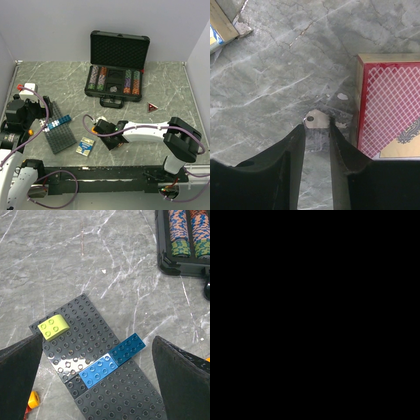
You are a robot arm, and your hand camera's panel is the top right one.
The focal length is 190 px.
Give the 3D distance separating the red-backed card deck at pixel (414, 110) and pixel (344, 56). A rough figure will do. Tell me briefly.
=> From the red-backed card deck at pixel (414, 110) to pixel (344, 56) it is 6 cm.
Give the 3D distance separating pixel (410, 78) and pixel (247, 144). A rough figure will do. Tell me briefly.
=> From pixel (410, 78) to pixel (247, 144) it is 14 cm.
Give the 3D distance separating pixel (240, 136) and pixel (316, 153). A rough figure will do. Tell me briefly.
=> From pixel (240, 136) to pixel (316, 153) it is 7 cm.
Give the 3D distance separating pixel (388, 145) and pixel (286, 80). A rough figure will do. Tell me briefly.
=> From pixel (388, 145) to pixel (286, 80) it is 9 cm.
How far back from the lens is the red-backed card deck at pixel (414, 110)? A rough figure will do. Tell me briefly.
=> The red-backed card deck at pixel (414, 110) has a depth from the camera of 12 cm.
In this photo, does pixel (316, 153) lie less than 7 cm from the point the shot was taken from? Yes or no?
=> No.
